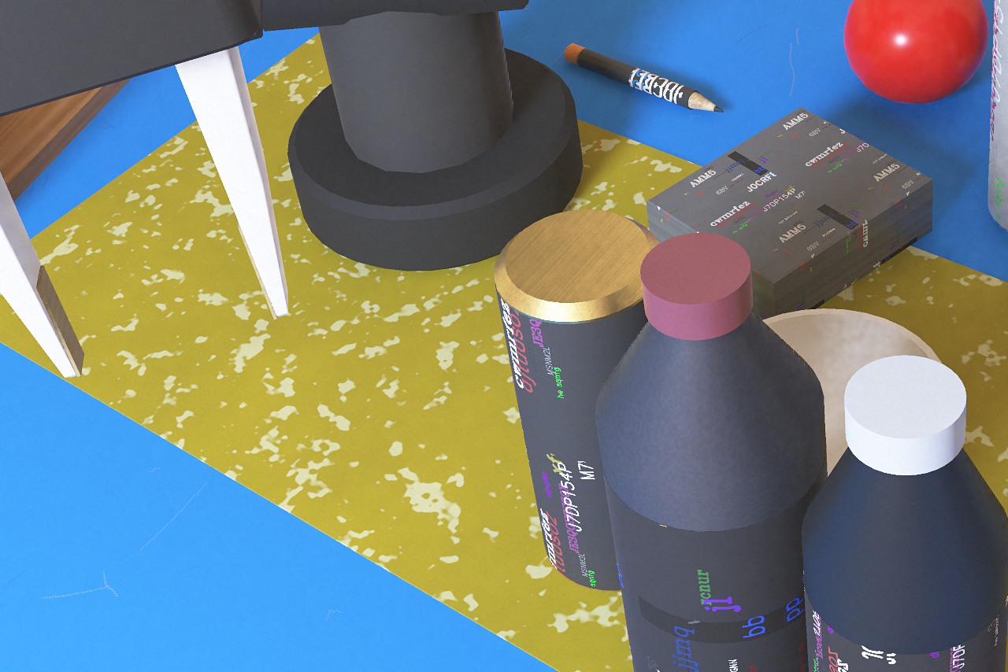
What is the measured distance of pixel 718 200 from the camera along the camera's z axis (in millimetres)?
777

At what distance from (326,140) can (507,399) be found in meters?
0.16

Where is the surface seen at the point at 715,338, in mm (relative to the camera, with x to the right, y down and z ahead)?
(58, 1, 525)

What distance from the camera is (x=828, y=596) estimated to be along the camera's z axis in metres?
0.51

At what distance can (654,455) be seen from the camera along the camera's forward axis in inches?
21.22

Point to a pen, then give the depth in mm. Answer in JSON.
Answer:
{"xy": [638, 79], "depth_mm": 885}

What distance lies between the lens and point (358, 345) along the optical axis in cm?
78.6

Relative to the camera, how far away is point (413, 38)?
765 millimetres

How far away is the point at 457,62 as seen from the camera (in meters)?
0.78

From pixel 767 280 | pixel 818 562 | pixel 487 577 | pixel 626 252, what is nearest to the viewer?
pixel 818 562

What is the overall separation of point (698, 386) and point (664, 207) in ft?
0.85

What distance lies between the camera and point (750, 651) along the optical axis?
583 millimetres

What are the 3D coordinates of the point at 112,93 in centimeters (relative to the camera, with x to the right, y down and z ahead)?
(-19.3, -11.9, 94.8)

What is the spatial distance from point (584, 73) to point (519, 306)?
341 mm

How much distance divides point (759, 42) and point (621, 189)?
0.404 ft

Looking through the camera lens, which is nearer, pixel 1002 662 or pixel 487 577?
pixel 1002 662

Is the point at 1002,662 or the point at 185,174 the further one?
the point at 185,174

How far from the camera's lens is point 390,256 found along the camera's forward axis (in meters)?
0.81
